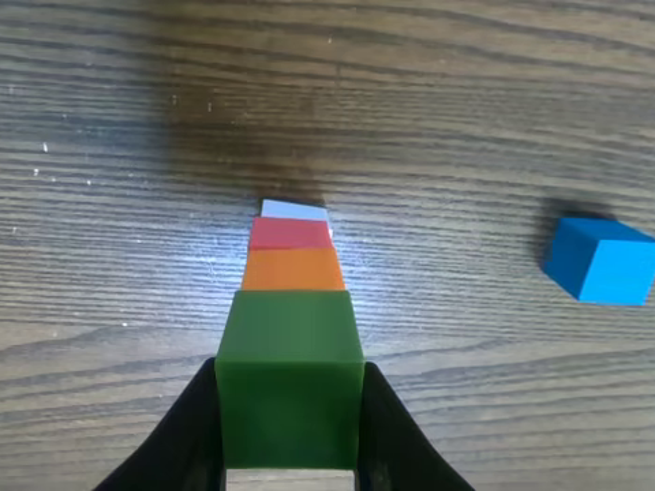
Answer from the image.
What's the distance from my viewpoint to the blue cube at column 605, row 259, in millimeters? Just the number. 174
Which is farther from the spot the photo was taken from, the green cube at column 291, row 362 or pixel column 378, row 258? pixel column 378, row 258
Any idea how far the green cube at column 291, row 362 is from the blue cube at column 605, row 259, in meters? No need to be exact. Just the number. 0.14
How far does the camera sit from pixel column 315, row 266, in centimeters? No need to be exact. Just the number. 12
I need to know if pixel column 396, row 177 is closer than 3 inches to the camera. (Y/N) N.
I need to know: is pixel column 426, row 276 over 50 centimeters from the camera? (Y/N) N.
